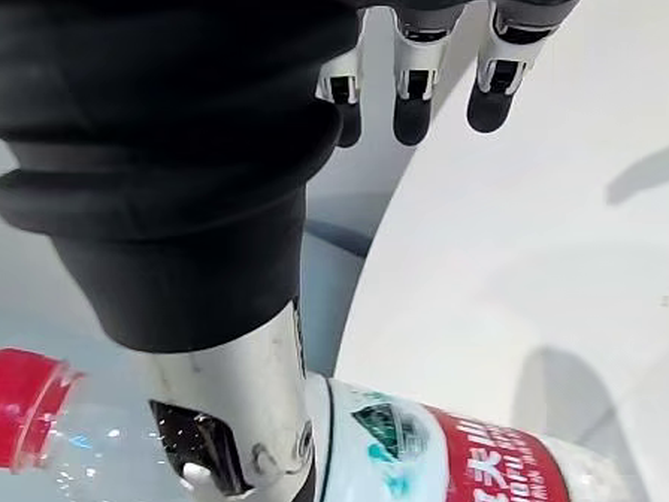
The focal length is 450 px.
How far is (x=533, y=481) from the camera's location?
0.139 meters

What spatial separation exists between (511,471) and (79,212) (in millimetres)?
140

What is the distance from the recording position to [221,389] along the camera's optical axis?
0.073 meters

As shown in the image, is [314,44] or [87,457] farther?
[87,457]

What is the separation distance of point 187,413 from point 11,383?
90 millimetres

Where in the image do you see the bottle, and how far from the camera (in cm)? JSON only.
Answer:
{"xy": [371, 472], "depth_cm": 12.5}

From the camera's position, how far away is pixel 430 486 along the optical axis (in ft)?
0.423

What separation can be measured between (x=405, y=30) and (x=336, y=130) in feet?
0.334

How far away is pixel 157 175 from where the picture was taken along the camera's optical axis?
49 mm

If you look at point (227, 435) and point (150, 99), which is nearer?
point (150, 99)

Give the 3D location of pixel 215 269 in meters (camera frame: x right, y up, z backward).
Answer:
(-0.016, -0.002, -0.060)

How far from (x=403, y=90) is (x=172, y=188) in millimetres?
148

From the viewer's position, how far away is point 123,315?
63mm

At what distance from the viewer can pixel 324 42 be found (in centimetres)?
5.0

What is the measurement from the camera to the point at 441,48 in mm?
153

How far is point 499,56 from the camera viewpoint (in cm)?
13.0

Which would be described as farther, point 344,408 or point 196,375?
point 344,408

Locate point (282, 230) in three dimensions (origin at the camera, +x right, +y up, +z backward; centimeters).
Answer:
(-0.7, 0.3, -6.4)
